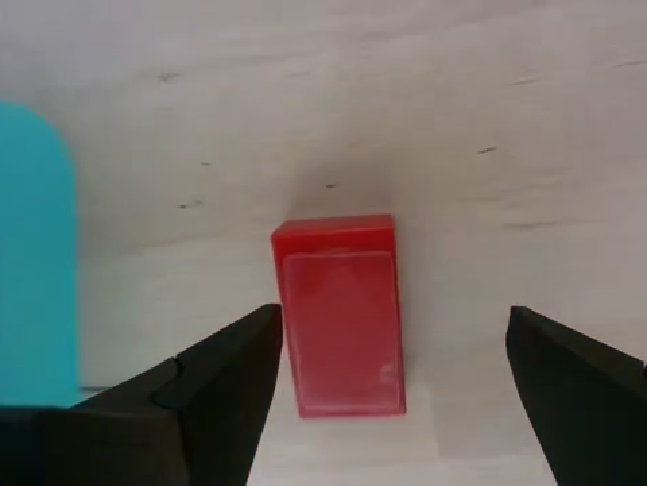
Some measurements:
> Is the red block located at (334, 254) inside 5.5 centimeters of the manipulator's finger tips? Answer yes or no.
Yes.
